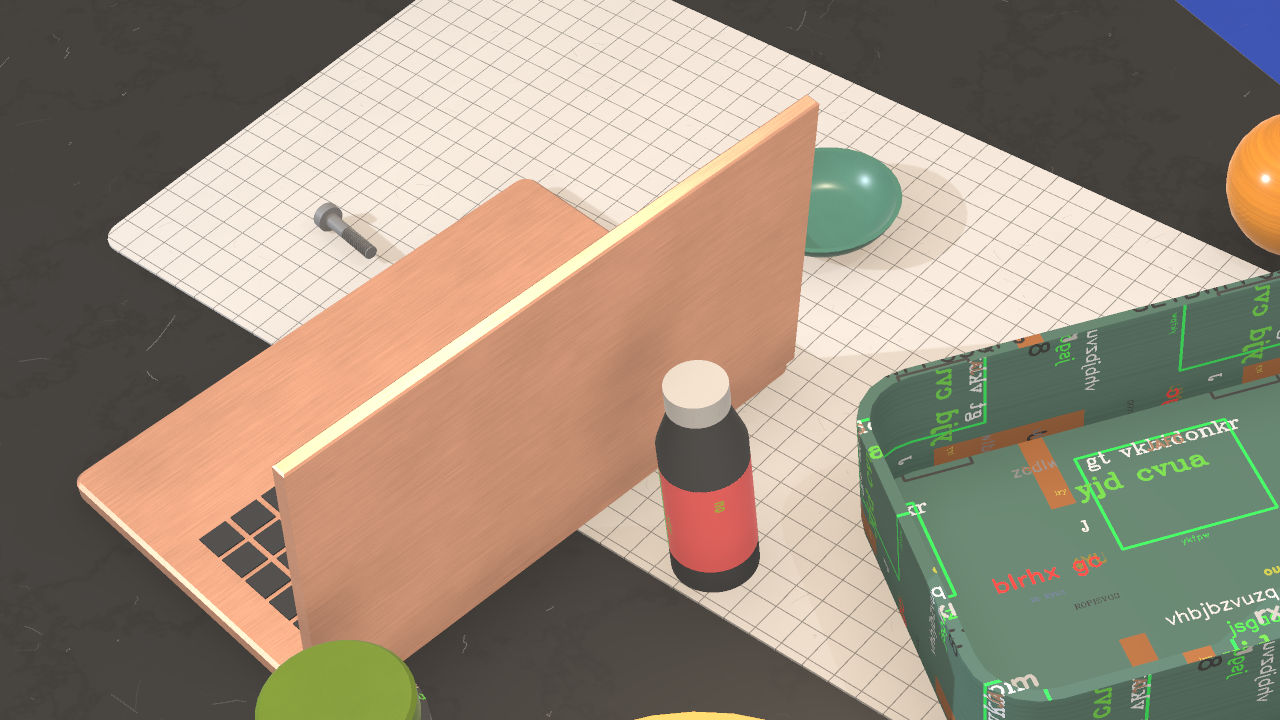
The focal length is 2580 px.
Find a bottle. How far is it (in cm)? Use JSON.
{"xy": [706, 480], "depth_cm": 116.4}
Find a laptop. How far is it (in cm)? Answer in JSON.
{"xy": [470, 413], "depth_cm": 110.9}
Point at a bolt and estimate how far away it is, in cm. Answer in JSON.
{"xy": [334, 222], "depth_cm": 141.3}
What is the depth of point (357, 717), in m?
1.071
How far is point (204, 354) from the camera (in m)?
1.368
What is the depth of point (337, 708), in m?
1.075
